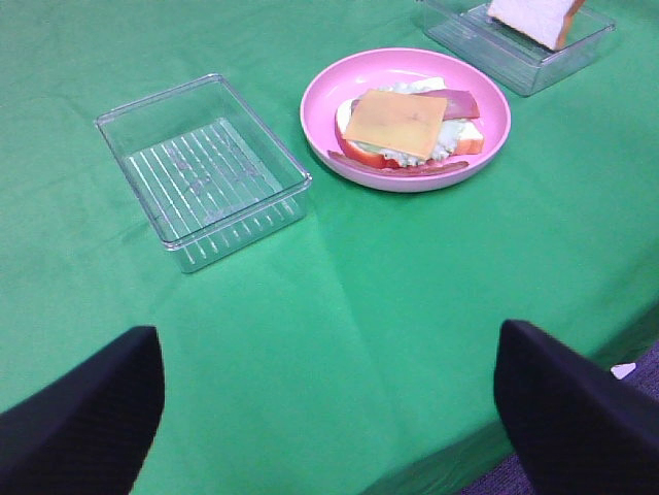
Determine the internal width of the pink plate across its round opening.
8 inches.

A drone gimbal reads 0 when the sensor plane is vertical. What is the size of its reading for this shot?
53 degrees.

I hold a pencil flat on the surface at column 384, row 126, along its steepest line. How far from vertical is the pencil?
86 degrees.

